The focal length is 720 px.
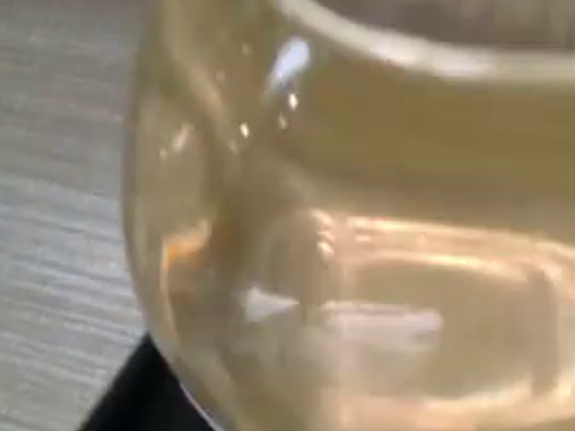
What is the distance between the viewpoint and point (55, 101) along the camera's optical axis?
26.2 centimetres

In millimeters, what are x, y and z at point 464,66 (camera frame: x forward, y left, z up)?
(212, -54, 45)

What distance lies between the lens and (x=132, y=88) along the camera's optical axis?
0.254 m

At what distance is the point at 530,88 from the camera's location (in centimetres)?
20.4

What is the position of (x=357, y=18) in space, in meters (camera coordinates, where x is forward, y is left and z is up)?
(0.225, -0.023, 0.061)

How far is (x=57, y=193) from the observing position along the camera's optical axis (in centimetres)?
24.5

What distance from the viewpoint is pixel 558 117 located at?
0.199 metres

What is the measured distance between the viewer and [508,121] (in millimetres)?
203

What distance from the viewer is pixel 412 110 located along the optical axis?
0.212m

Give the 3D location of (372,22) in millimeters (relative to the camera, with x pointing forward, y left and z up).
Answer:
(223, -27, 59)

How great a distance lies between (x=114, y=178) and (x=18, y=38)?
74 mm

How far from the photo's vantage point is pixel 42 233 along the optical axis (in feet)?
0.788

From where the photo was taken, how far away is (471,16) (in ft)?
0.712
